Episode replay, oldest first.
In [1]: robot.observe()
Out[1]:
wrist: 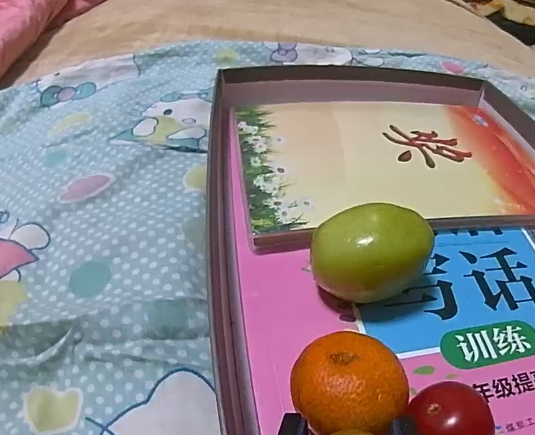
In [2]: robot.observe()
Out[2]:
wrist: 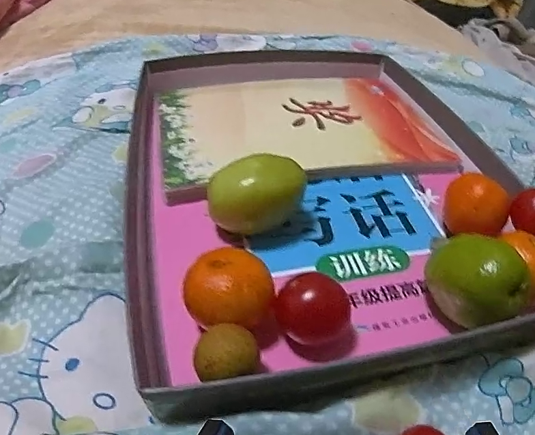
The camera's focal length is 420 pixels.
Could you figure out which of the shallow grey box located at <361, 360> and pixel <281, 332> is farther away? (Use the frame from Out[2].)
pixel <281, 332>
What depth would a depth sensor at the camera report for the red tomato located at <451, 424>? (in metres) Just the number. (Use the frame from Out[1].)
0.104
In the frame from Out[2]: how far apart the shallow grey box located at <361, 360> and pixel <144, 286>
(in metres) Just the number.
0.106
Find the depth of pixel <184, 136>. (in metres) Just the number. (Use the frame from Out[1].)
0.286
